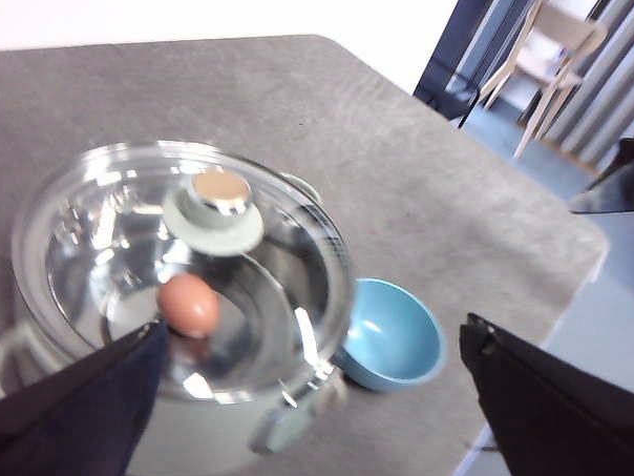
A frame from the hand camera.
Operator: If a person nudged the brown egg into line with the gripper, toward which side of the image would they nudge it?
Robot: right
Operator: To avoid the steamer, does the gripper go right or left?
Robot: right
Operator: Which way does the brown egg have to go in the picture to reach the steamer? Up or down?
Robot: down
Operator: Assess: does a 30 centimetres forward motion of the gripper leave the fingertips short of the steamer?
Robot: no
